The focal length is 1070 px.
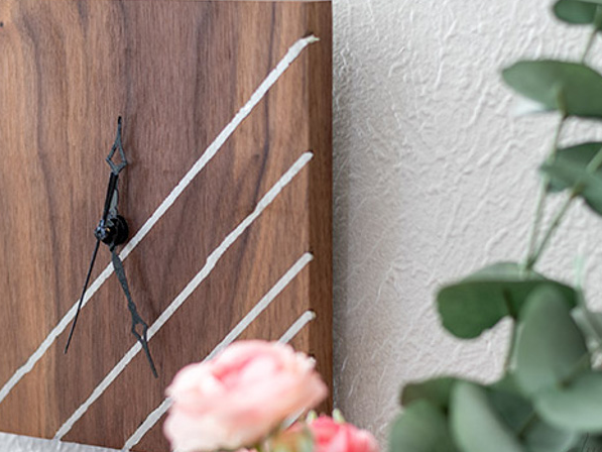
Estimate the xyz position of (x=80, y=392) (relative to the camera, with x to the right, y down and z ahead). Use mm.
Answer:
(-156, 118, 754)

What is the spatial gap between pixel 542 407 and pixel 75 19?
47 cm

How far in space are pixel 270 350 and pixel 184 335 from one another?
317mm

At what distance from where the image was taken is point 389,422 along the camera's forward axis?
0.70 m

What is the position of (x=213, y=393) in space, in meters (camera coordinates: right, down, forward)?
(-0.03, 0.06, 0.38)

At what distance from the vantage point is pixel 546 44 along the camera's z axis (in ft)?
2.06

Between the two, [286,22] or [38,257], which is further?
[38,257]

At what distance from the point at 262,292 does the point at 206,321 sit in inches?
1.9

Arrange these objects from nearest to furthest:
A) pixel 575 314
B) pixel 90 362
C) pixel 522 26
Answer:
1. pixel 575 314
2. pixel 522 26
3. pixel 90 362

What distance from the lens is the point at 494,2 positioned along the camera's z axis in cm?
63

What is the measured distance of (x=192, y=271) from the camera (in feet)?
2.29

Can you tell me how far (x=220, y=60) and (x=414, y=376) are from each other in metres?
0.24

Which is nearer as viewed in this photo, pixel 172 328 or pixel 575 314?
pixel 575 314

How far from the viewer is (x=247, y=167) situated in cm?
67

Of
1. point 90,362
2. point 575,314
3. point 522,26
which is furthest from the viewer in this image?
point 90,362

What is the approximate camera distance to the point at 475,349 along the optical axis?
67cm

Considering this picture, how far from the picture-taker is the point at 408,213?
0.68m

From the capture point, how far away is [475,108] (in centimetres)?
65

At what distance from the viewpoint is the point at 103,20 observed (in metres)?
0.70

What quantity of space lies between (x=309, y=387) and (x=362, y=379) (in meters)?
0.32

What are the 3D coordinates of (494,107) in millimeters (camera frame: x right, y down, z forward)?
(117, -71, 645)

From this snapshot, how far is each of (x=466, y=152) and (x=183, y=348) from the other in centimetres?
23

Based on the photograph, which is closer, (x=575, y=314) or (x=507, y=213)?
(x=575, y=314)
